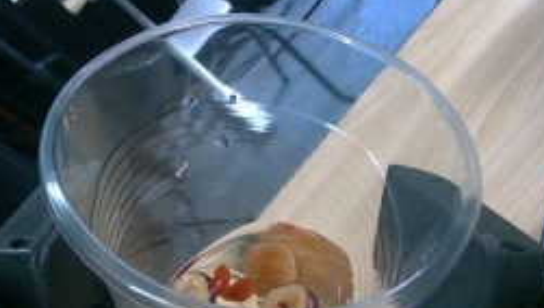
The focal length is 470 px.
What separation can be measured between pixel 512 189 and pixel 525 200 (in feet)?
0.037

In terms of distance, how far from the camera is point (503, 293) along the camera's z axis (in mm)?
78

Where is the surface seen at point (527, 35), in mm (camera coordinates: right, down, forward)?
(189, -88, 391)

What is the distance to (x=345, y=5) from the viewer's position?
1700 millimetres

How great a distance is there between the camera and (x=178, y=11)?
5.595ft

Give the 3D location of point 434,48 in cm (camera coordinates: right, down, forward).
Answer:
(14.0, -9.2, 44.6)

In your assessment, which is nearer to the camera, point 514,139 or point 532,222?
point 532,222

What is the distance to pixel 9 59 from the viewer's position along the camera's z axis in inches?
59.65

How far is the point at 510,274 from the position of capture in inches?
3.05

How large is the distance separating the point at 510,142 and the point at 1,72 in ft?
5.489

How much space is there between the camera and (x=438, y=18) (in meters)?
0.467

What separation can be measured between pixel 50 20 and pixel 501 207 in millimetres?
1577

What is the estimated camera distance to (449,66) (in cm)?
42.4

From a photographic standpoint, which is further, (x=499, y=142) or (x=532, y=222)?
(x=499, y=142)

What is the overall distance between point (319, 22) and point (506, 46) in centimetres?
139.8

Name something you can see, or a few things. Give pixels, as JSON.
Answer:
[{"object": "clear plastic cup", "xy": [261, 215]}]

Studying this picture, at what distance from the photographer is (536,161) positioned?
1.079ft
